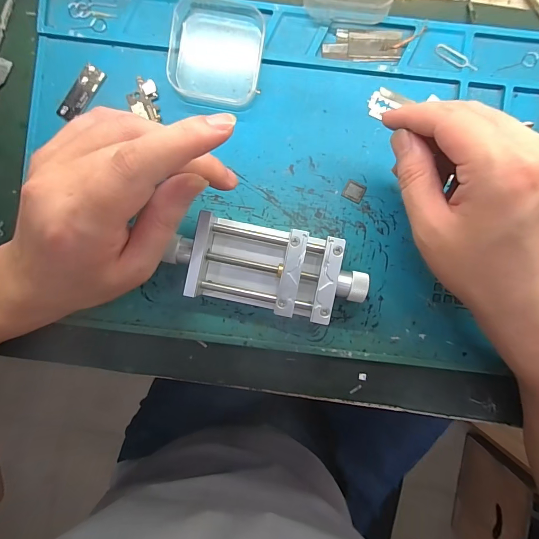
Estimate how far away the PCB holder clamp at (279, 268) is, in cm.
22.6
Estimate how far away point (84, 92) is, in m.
0.235
